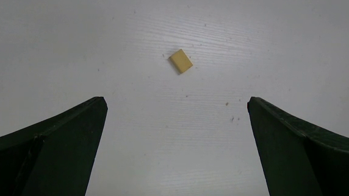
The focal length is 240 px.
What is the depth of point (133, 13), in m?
0.363
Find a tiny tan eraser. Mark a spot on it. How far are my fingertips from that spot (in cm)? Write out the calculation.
Where the fingertips would meet: pixel (177, 101), depth: about 14.9 cm
Tiny tan eraser: pixel (180, 60), depth: about 36.6 cm
Forward = object depth - fingertip depth = 36.6 - 14.9 = 21.7 cm
Right of the fingertips: about -0.3 cm
Down from the fingertips: about -3.9 cm
Straight-line distance = sqrt(forward^2 + right^2 + down^2) = sqrt(21.7^2 + (-0.3)^2 + (-3.9)^2) = 22.0 cm
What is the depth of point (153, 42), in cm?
36.8
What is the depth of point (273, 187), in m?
0.112
